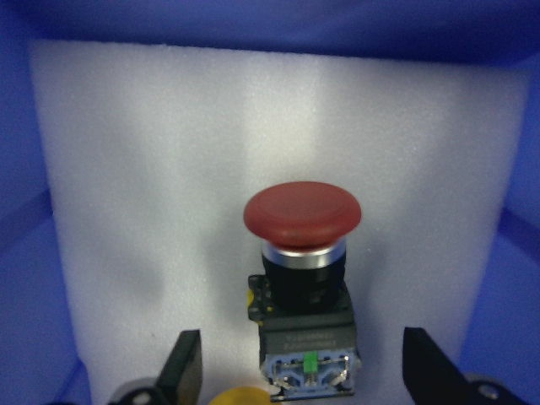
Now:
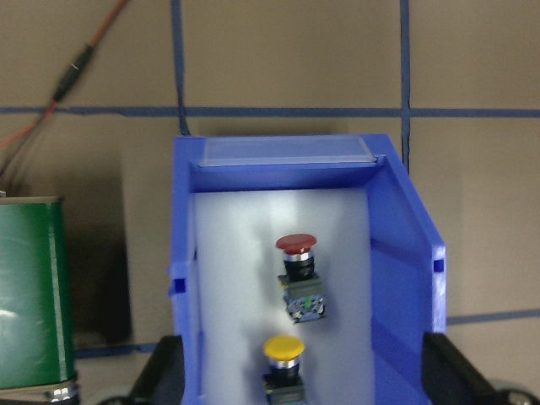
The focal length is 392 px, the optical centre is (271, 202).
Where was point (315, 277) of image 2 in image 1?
[340, 303]
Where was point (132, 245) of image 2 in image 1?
out of view
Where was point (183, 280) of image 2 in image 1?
out of view
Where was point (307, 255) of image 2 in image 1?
[327, 254]
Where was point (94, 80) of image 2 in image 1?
out of view
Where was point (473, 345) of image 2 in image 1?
out of view
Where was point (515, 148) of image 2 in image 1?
out of view
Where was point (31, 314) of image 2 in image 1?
out of view
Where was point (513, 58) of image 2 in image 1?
out of view
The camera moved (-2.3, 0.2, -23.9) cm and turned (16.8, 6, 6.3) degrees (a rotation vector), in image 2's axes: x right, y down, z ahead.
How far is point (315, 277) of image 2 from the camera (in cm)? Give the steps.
Same point in image 1: (340, 303)
Lens distortion: small
Without the rotation = (340, 303) rotated by (-16.8, -6, -6.3) degrees = (323, 430)
Disparity in y = 430 - 277 = 153 px
Pixels from centre = 430 - 202 = 228 px
Depth = (focal length × move down - pixels from centre × move ahead) / disparity = (392 × 0.2 - 228 × (-23.9)) / 153 = (78.4 - (-5449.2)) / 153 = 5527.6 / 153 = 36.1 cm
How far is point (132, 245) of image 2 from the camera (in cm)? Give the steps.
Same point in image 1: out of view, so can't triangulate
Estimated depth ≈ 38.9 cm
